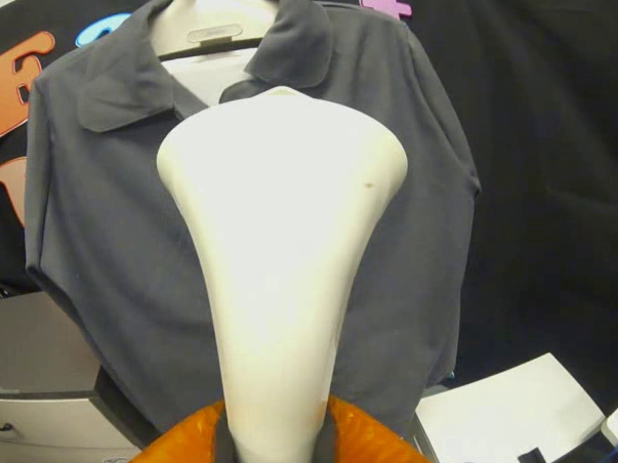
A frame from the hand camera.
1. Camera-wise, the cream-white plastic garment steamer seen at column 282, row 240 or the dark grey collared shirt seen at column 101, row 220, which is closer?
cream-white plastic garment steamer
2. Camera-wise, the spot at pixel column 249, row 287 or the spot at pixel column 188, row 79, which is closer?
spot at pixel column 249, row 287
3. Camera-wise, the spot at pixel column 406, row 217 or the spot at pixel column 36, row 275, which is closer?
spot at pixel column 36, row 275
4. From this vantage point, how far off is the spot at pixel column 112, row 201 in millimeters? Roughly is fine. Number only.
260
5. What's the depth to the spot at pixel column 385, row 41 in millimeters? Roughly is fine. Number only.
284
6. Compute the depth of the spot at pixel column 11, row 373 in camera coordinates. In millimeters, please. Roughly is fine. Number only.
280
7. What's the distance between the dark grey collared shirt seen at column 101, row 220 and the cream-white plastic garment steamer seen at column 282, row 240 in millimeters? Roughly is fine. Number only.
234
